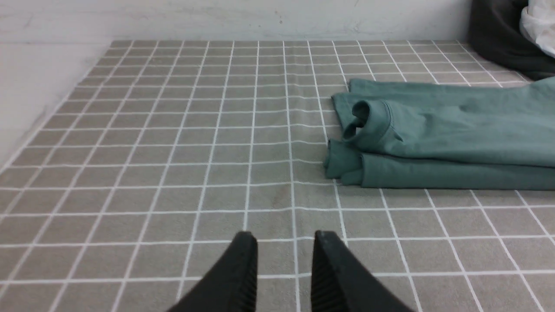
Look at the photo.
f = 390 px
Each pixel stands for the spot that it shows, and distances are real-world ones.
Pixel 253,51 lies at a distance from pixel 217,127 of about 0.25 meters.
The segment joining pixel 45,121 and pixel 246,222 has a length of 0.33 meters.
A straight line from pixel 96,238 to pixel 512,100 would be 0.50 meters long.
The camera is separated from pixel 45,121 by 0.52 meters.
